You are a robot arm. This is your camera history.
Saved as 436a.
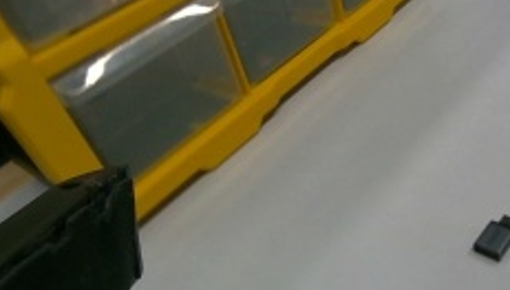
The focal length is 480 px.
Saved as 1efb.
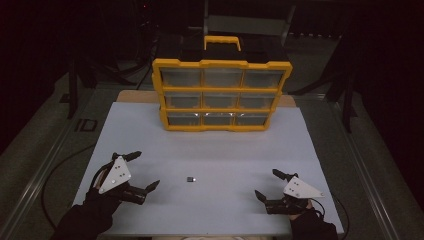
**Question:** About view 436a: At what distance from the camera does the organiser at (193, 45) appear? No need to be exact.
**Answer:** 13 in

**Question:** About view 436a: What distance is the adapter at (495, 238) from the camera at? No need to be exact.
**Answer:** 9 in

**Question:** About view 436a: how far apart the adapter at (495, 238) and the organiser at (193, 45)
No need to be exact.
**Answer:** 9 in

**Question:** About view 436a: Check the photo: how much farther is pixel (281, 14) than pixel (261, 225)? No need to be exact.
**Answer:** 3 in

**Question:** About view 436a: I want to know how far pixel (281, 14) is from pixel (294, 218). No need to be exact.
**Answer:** 7 in

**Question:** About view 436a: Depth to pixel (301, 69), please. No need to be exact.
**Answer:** 15 in

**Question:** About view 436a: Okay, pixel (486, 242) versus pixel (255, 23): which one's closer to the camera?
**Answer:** pixel (486, 242)

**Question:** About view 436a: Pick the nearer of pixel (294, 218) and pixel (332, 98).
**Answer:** pixel (294, 218)

